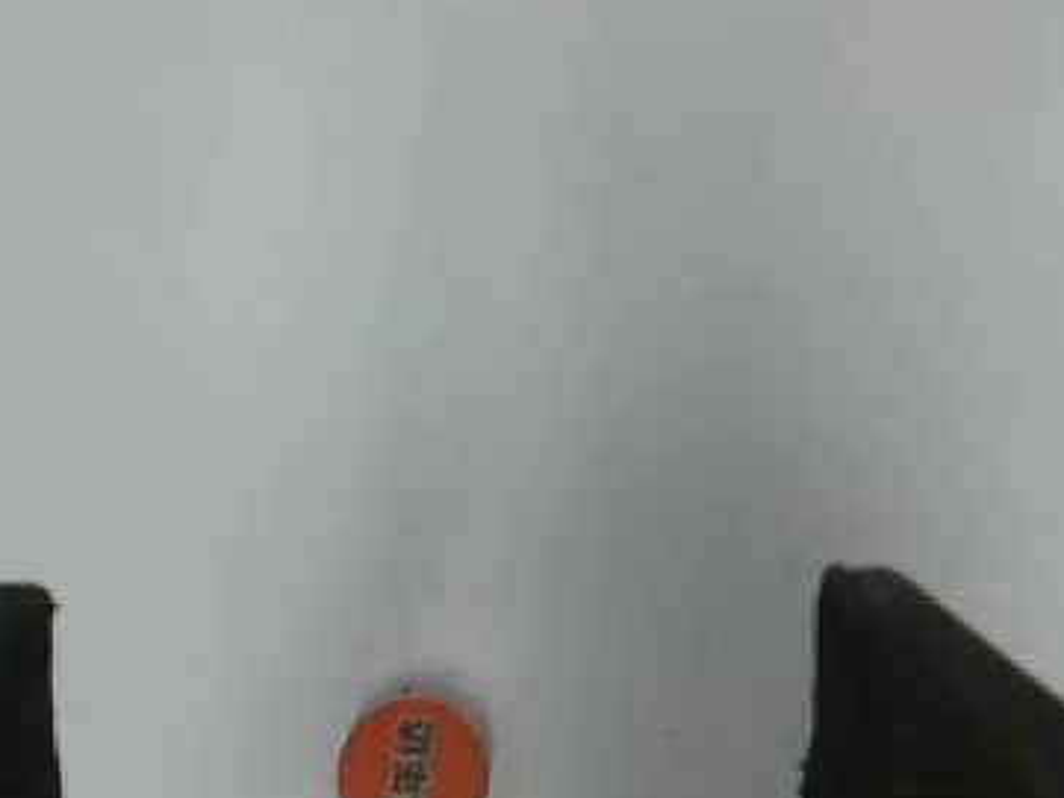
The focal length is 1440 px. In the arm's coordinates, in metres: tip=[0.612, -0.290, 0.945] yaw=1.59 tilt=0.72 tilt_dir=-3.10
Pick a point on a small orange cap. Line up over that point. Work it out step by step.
Small orange cap: at (417, 767)
Going straight down, the gripper lands at: (439, 761)
Error right in the image: about -0.004 m
Error up in the image: about -0.001 m
Image right, in the arm's axes = (cos(yaw), sin(yaw)) = (cos(1.59), sin(1.59)) = (-0.019, 1.000)
Image up, in the arm's axes = (-sin(yaw), cos(yaw)) = (-1.000, -0.019)
Move = error right * image right + error up * image up = -0.004 * (-0.019, 1.000) + (-0.001) * (-1.000, -0.019) = (0.001, -0.004) m
Target = tip + move = (0.612, -0.290) + (0.001, -0.004) = (0.613, -0.294) m
Distance to move = sqrt(0.001^2 + (-0.004)^2) = 0.004 m
Lined up before the move (within 0.02 m)? 0.004 < 0.02, so yes
